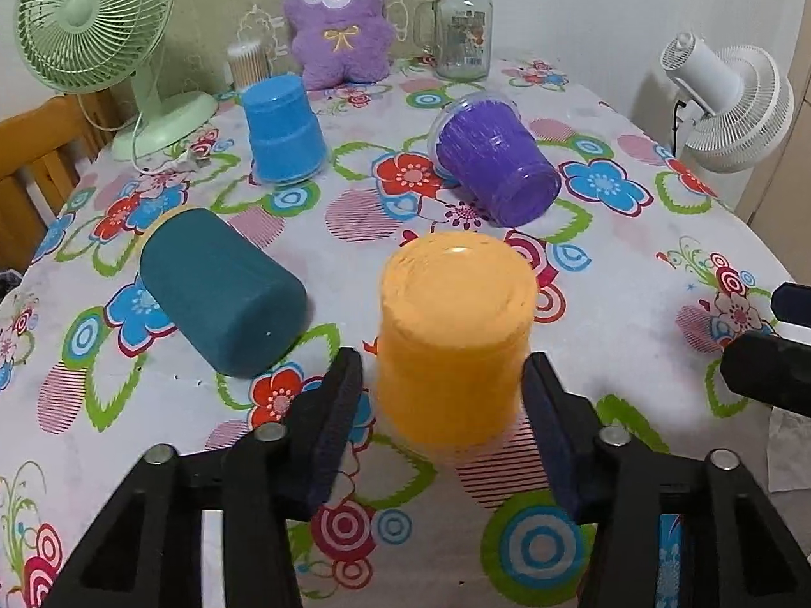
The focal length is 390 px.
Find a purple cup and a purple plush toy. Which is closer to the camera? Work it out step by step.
Purple cup: at (494, 158), depth ≈ 24.5 cm
Purple plush toy: at (339, 11), depth ≈ 41.4 cm
Depths: 24.5 < 41.4
Closer: purple cup
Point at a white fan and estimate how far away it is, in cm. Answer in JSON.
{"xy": [731, 104], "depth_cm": 54.0}
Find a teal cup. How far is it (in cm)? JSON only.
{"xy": [220, 291], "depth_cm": 16.5}
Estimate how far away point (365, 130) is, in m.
0.38
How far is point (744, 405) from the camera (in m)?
0.16
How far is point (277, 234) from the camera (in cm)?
26.8
